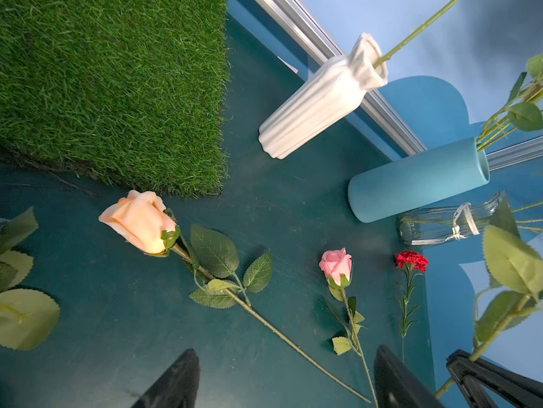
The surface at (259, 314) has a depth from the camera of 28.5 cm.
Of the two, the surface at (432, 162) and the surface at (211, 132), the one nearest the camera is the surface at (211, 132).
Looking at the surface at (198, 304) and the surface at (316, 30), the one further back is the surface at (316, 30).
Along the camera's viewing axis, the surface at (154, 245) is 20.5 cm out.
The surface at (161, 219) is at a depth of 20.7 cm.
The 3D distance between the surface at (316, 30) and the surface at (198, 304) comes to 39.1 cm.
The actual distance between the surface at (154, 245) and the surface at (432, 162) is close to 38.5 cm.
